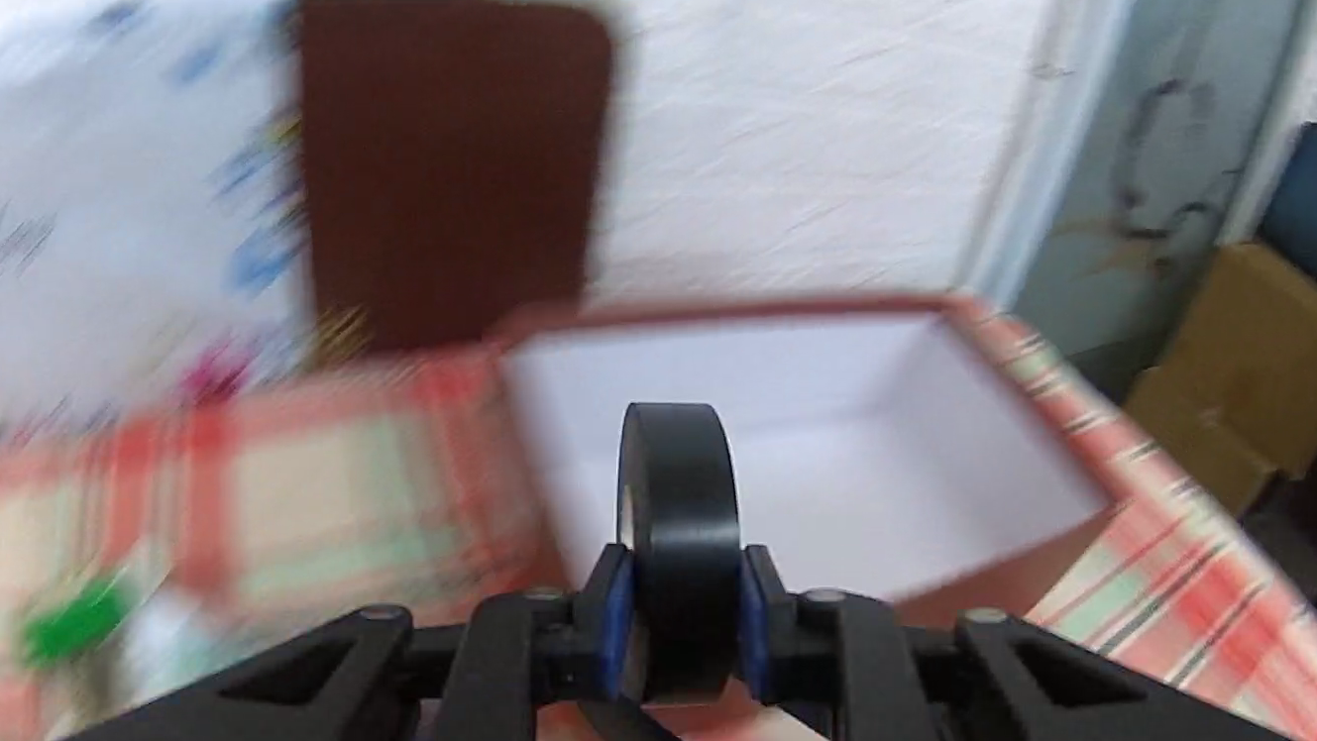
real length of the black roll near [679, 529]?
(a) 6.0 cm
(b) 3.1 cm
(a)
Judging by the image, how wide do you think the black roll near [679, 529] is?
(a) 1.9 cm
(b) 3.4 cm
(a)
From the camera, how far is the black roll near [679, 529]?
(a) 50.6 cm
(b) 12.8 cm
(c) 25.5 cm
(b)
